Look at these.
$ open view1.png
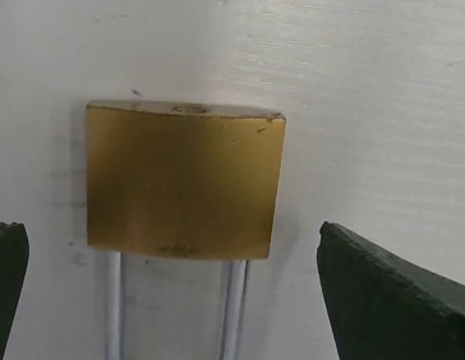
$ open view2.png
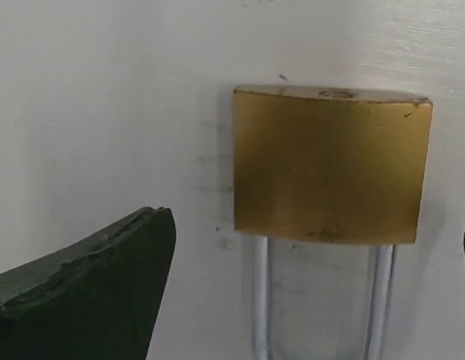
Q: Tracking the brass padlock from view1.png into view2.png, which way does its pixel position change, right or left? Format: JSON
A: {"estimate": "right"}
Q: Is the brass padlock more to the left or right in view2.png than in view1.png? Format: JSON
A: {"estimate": "right"}
